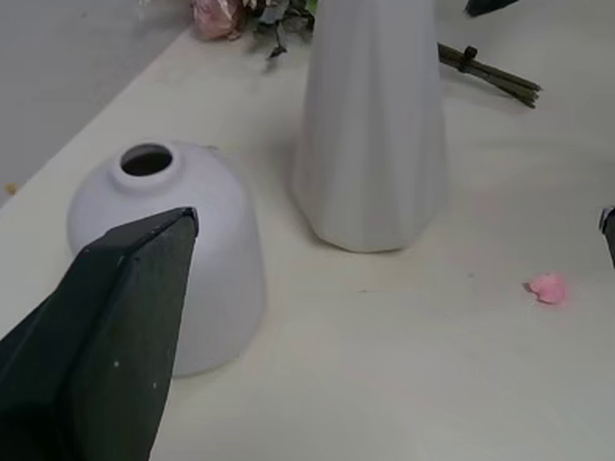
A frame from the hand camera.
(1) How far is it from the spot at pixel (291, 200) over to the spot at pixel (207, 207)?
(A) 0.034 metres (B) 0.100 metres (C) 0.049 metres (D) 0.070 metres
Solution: B
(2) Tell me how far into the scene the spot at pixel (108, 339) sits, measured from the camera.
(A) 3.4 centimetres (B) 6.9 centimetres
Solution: B
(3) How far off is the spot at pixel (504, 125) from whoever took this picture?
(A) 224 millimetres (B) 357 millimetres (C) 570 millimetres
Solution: B
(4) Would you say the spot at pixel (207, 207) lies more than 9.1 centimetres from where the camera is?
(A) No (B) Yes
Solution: B
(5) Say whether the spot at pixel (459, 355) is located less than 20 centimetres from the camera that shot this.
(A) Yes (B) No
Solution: B
